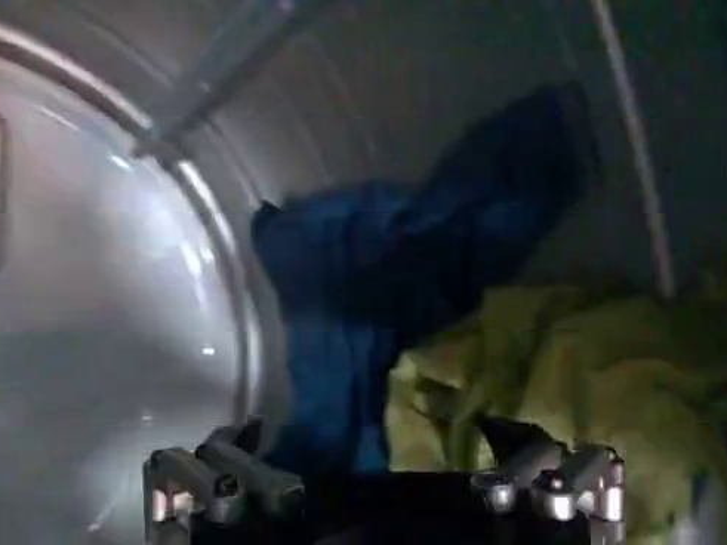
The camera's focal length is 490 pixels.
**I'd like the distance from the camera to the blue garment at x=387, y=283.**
12.1 inches

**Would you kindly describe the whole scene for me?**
The view is dim and slightly blurry, looking inside a shiny, rounded metal drum. A dark blue piece of fabric lies against the drum wall, with a crumpled yellow-green piece beside it on the right. The two dark jaws of a gripper are visible along the bottom edge.

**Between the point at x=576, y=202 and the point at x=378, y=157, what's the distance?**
4.9 inches

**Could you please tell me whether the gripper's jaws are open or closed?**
Open, with a gap between them.

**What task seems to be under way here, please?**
The gripper seems to be reaching into a metal drum, probably a washer or dryer, to take out or load laundry.

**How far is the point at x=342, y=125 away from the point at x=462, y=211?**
3.6 inches

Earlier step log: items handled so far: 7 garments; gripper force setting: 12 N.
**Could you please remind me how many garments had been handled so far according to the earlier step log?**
The log says that 7 garments had been handled so far.

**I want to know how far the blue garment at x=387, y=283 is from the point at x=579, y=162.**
5.5 inches

